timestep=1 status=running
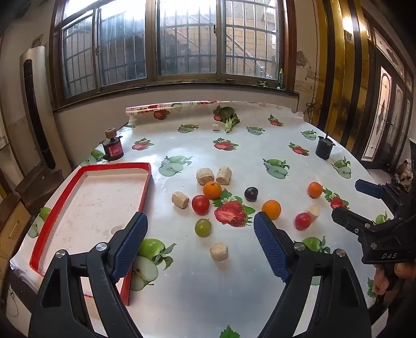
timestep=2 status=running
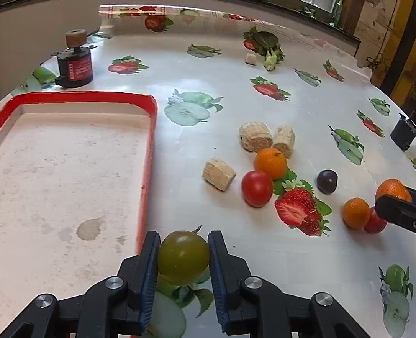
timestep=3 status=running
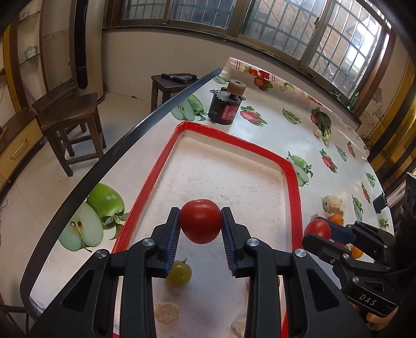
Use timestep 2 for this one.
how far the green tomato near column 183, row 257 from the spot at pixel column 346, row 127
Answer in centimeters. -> 41.6 centimetres
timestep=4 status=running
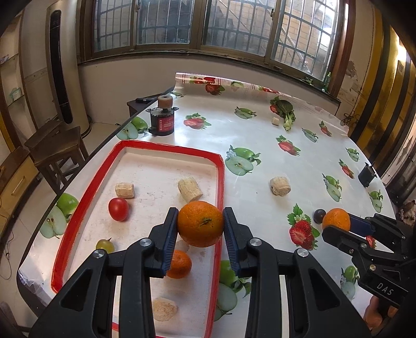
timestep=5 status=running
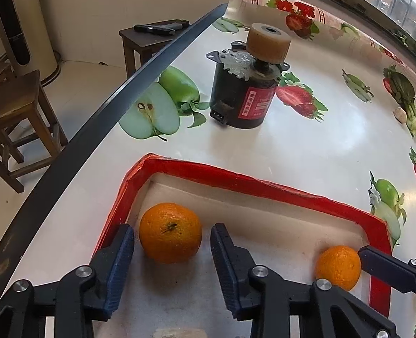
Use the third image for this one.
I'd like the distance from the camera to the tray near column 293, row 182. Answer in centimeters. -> 23.2 centimetres
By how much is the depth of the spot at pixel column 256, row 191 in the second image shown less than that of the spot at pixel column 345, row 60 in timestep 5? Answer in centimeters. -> 15.0 centimetres
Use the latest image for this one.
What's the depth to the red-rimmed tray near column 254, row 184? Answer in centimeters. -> 13.2 centimetres
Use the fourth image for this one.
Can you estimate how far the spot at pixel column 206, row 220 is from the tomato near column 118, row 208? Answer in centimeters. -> 14.9 centimetres
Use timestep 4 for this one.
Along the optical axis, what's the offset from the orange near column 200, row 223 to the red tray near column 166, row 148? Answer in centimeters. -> 19.2 centimetres
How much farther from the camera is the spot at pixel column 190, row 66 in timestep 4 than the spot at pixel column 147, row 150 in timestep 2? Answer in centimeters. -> 90.2 centimetres
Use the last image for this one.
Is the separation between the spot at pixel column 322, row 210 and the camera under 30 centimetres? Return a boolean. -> true
